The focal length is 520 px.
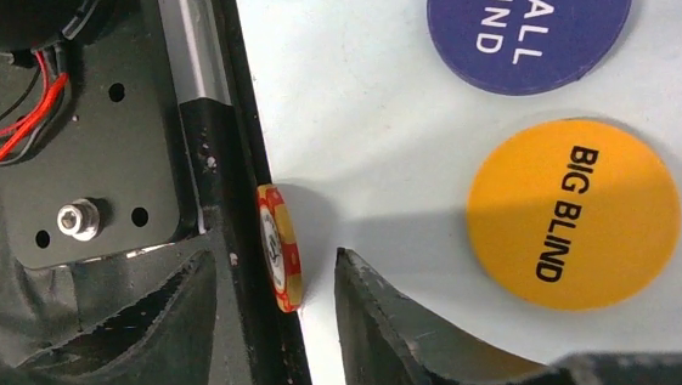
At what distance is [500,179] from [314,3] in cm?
7.3

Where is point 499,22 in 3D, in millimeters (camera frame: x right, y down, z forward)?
(40, -44, 141)

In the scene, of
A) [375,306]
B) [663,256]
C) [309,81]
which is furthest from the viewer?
[309,81]

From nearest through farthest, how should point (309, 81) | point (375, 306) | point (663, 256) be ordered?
point (375, 306), point (663, 256), point (309, 81)

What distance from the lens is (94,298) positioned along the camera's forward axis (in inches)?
6.68

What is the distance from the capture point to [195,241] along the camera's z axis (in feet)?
0.53

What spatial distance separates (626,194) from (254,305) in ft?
0.34

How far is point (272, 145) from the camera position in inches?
6.23

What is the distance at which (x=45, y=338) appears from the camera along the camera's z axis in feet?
0.57

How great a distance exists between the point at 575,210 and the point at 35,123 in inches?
6.37

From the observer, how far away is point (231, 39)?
16.6 cm

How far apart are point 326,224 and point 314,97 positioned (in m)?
0.04

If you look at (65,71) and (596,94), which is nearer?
(596,94)

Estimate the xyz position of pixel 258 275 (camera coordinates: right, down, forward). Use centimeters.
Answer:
(-2.6, 2.6, 16.2)

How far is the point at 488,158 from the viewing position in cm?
14.2

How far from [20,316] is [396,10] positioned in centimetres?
16.4

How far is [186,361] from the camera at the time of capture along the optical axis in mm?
93

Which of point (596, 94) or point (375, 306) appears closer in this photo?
point (375, 306)

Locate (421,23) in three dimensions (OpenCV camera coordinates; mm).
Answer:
(21, -47, 148)

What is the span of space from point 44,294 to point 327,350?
0.339ft

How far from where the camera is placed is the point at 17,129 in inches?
6.39

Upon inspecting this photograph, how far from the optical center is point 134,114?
0.16 m

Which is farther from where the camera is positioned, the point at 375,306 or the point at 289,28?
the point at 289,28
